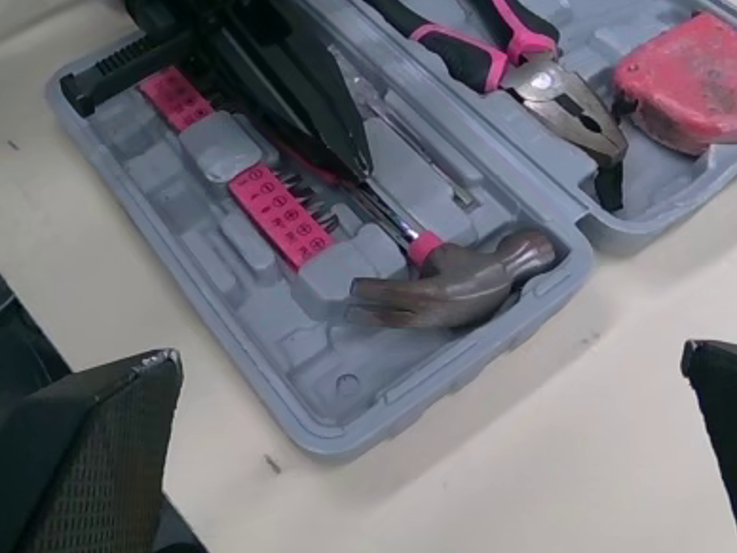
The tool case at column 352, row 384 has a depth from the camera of 9.8in.
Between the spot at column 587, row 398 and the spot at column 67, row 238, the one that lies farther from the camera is the spot at column 67, row 238.
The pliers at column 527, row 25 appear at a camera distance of 12.6in.
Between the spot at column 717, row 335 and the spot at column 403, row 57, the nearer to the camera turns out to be the spot at column 717, row 335.
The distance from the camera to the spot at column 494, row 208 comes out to 11.0in.
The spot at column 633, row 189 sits 11.4in from the camera.
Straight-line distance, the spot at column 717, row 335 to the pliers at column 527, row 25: 5.9in.
